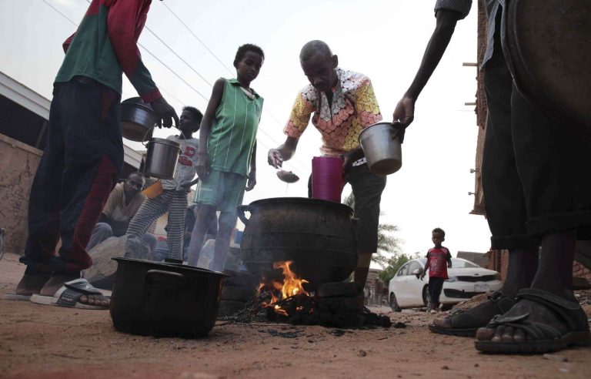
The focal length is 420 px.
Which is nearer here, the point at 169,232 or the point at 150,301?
the point at 150,301

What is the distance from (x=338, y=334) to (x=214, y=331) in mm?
704

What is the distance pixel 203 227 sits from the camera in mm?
4520

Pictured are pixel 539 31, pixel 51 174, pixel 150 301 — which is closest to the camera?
pixel 539 31

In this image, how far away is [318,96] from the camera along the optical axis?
4047 millimetres

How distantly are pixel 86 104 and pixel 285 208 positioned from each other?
168 cm

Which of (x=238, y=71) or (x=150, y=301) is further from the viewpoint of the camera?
(x=238, y=71)

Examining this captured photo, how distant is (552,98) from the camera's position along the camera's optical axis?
149 cm

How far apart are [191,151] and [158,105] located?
226cm

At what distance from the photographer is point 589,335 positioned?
1.66 metres

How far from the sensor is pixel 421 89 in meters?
2.53

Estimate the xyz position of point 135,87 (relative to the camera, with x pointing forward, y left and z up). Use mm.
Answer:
(3439, 1317, 841)

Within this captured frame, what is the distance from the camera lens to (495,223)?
7.49 feet

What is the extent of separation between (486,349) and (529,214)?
2.06ft

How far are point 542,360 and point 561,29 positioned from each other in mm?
1153

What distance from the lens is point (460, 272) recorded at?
10.3 m

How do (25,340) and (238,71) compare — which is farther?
(238,71)

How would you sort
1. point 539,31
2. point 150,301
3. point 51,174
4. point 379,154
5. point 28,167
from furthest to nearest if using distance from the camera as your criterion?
point 28,167 → point 51,174 → point 379,154 → point 150,301 → point 539,31

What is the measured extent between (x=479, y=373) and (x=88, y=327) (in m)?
1.75

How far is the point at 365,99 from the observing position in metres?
3.78

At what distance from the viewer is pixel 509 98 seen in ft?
7.41

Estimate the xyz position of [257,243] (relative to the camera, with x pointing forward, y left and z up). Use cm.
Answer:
(326, 30, -42)

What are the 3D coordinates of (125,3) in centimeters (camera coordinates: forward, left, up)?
(336, 137, 150)
